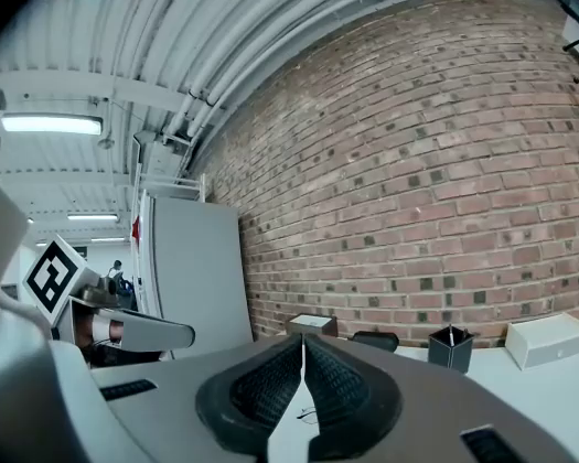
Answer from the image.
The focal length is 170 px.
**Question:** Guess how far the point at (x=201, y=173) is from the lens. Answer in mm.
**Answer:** ~1813 mm

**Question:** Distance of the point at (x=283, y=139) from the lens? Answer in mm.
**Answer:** ~918 mm

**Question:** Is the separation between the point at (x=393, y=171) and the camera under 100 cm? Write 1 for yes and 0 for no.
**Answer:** 1

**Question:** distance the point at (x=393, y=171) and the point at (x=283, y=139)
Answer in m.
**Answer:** ~0.639 m

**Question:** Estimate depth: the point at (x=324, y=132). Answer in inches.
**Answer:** ~29.0 in

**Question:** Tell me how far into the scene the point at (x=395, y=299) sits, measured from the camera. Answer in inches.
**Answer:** ~19.4 in

